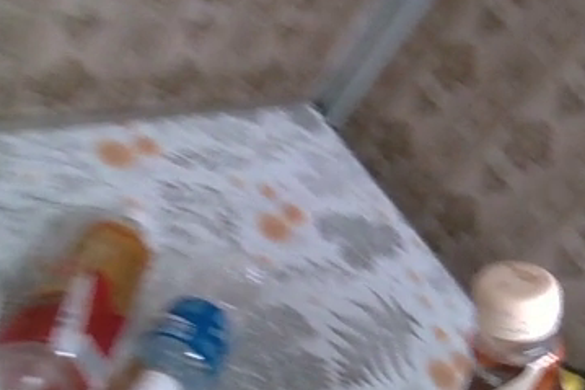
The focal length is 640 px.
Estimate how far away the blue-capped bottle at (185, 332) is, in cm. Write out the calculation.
True span ≈ 5.9 cm
Opposite edges: (157, 320), (229, 351)
Span in the image = sqrt((229 - 157)^2 + (351 - 320)^2) = 78 px
Depth = focal length * true span / span in the image = 640 * 5.9 / 78 = 48.4 cm
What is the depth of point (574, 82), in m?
0.719
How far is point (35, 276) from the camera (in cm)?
50.7
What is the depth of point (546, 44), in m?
0.733
